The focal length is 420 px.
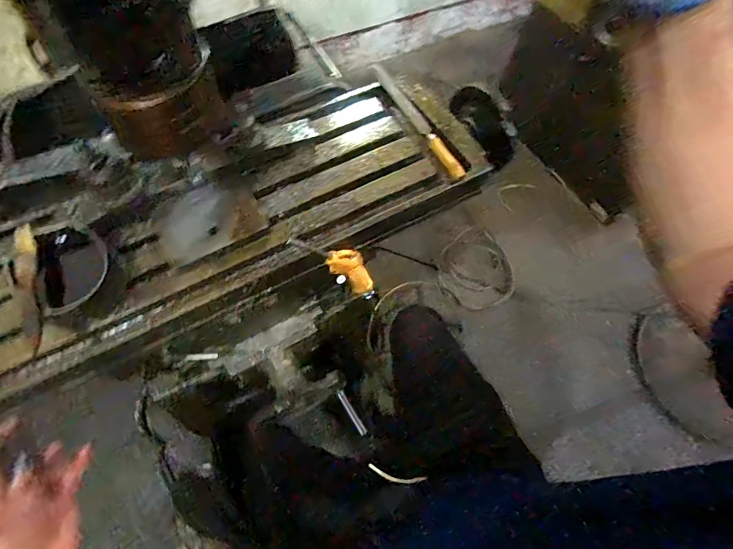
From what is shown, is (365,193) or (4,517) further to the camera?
(365,193)

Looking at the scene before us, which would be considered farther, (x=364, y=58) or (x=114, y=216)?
(x=364, y=58)

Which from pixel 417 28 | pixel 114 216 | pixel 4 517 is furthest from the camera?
pixel 417 28

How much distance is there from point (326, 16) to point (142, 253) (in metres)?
1.599

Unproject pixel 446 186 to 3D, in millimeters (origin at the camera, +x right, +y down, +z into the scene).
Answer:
(114, -127, 607)

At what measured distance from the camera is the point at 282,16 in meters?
0.696

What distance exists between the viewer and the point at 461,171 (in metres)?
0.588

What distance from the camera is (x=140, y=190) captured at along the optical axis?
49.7 centimetres

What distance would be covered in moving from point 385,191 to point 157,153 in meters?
0.306

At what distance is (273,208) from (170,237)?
5.53 inches

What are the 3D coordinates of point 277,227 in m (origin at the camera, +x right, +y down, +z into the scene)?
(-0.120, -0.063, 0.544)

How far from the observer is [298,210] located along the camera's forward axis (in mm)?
562

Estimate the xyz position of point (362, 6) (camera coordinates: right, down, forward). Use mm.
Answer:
(-21, -1120, 1708)

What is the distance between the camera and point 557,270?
0.733m

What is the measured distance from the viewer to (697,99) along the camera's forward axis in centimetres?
28.5

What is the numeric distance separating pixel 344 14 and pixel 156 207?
1.593 meters

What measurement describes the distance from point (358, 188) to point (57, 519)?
48.1 centimetres

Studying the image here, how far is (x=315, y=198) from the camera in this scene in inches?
22.67

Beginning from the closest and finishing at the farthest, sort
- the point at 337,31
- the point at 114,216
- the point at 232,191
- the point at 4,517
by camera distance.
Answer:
the point at 4,517 → the point at 114,216 → the point at 232,191 → the point at 337,31

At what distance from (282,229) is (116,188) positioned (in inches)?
8.11

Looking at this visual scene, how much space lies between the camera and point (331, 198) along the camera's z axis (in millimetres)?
583

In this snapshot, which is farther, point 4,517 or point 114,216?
point 114,216

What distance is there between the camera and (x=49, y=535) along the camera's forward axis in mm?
315
